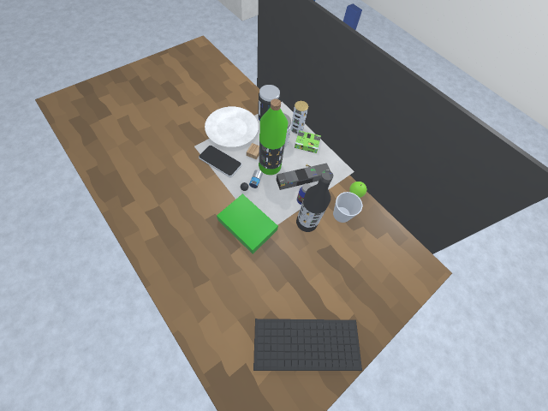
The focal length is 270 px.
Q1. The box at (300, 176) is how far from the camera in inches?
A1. 39.3

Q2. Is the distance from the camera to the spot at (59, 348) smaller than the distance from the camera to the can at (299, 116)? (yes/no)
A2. no

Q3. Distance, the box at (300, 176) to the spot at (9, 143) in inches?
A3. 97.0

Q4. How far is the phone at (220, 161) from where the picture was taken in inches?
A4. 41.1

